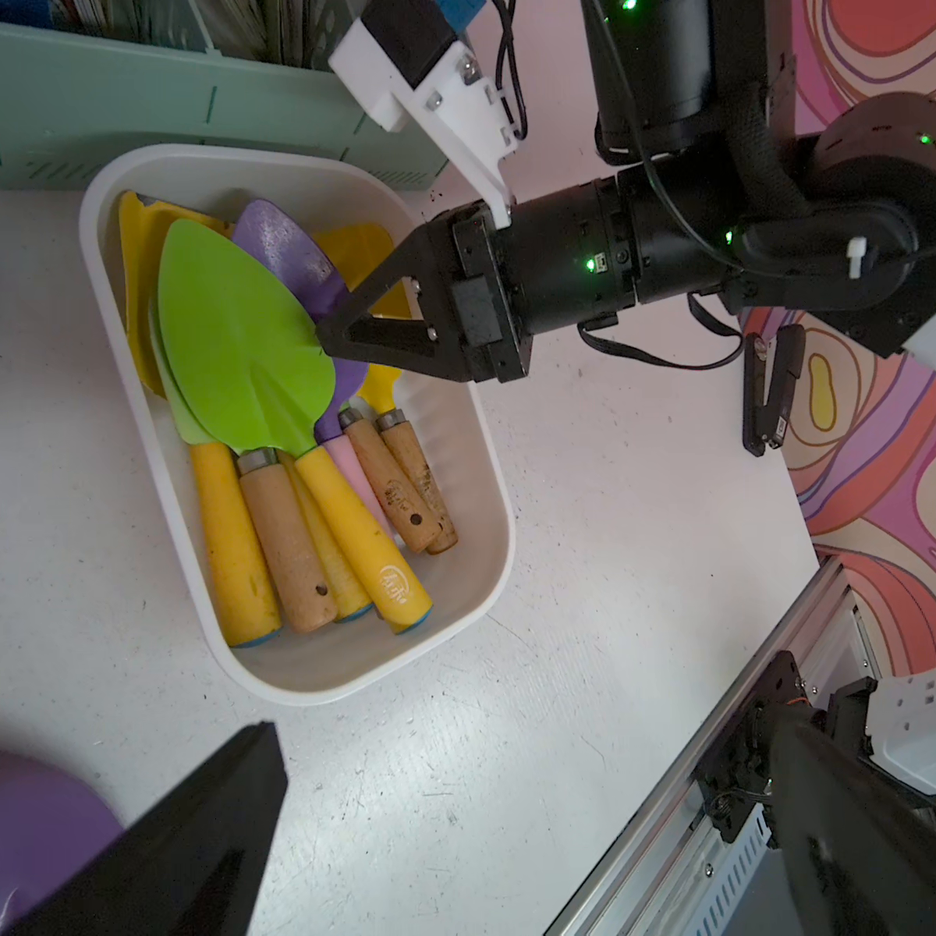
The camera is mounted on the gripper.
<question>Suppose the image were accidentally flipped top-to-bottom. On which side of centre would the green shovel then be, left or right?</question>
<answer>Left.</answer>
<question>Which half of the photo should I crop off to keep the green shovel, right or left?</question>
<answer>Right.</answer>
